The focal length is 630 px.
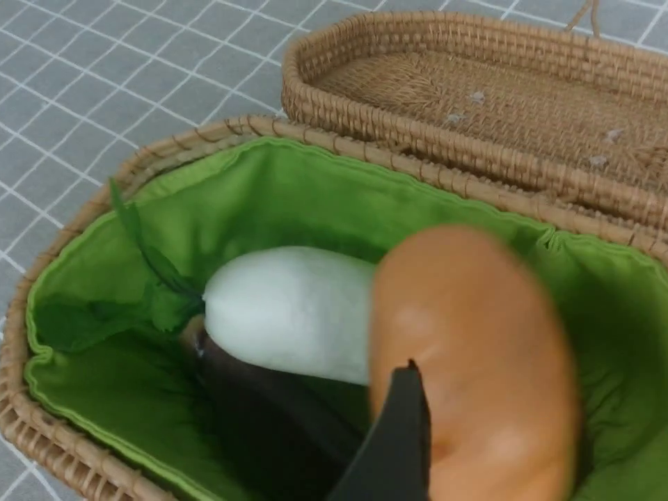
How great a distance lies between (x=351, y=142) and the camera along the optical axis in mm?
275

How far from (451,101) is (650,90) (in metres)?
0.120

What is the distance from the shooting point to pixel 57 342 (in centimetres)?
26.6

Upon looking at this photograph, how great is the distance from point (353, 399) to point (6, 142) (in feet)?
1.433

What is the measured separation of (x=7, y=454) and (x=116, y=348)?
5.80 inches

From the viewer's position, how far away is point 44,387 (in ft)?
0.811

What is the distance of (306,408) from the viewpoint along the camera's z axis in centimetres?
28.8

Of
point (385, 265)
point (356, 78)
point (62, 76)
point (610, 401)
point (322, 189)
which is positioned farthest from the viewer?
point (62, 76)

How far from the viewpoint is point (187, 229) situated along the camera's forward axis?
0.300 m

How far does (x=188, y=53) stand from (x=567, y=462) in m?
0.490

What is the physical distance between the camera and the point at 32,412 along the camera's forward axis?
0.238 meters

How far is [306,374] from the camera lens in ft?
0.973

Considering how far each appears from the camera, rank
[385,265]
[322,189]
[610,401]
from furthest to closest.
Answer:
[322,189]
[385,265]
[610,401]

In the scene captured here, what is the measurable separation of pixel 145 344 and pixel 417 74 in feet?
0.849

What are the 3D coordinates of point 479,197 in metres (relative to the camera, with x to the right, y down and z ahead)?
(0.057, -0.021, 0.244)

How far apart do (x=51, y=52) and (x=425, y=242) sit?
0.536m

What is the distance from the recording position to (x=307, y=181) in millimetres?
289

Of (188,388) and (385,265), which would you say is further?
(188,388)

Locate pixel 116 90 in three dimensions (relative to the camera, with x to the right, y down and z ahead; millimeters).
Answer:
(-192, -142, 575)

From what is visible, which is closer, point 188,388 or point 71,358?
point 71,358

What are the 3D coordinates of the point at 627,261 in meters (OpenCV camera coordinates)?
(0.103, 0.004, 0.217)

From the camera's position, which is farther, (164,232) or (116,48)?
(116,48)

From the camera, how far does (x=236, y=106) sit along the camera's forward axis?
51.6 centimetres
